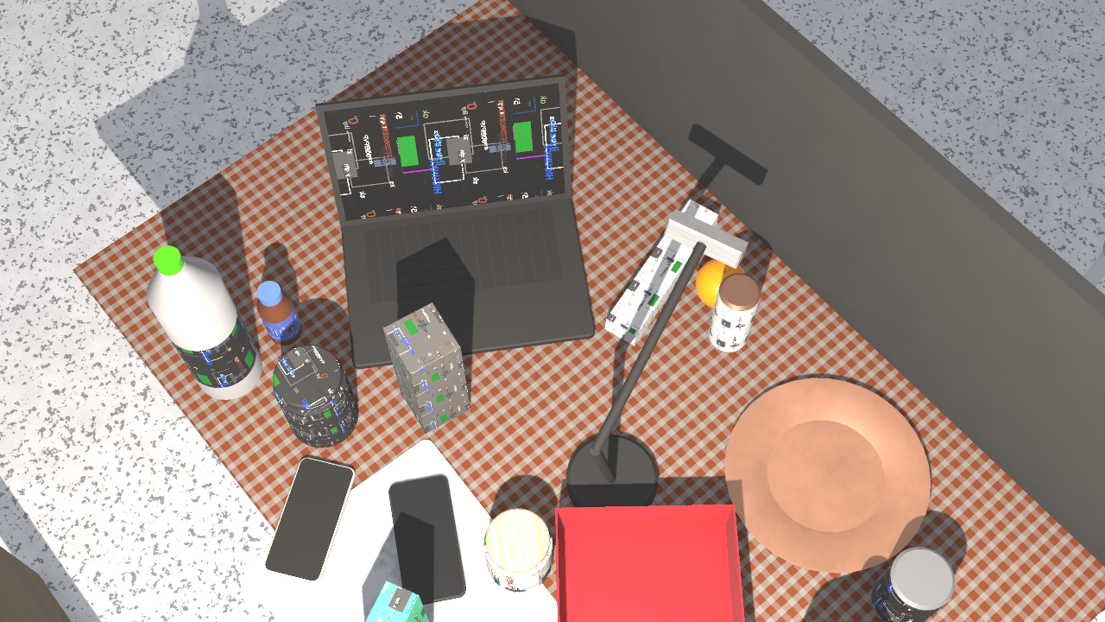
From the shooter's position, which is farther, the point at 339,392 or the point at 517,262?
the point at 517,262

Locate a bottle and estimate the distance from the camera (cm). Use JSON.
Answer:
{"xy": [278, 314], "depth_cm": 167.5}

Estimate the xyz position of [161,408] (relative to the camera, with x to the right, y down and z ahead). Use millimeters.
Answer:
(-761, 189, 2538)

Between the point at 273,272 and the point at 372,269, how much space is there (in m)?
0.140

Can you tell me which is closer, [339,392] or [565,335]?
[339,392]

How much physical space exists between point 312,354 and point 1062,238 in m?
1.759

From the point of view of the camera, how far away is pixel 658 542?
1.624m

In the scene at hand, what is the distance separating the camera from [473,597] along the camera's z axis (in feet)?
5.240

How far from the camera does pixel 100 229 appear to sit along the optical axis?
2715mm

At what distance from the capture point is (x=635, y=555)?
1616mm

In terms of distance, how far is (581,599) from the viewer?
159.3 cm

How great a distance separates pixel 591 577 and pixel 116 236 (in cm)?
153.7

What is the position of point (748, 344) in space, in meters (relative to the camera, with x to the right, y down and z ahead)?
(0.264, 0.045, 1.750)

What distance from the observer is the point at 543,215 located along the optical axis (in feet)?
5.984

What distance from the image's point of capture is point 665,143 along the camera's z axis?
1.875 meters

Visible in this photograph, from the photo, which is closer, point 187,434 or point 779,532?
point 779,532

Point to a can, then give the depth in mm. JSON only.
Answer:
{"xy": [734, 312], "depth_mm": 1634}

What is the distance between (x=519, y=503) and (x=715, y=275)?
1.298ft

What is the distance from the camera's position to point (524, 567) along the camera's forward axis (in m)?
1.514
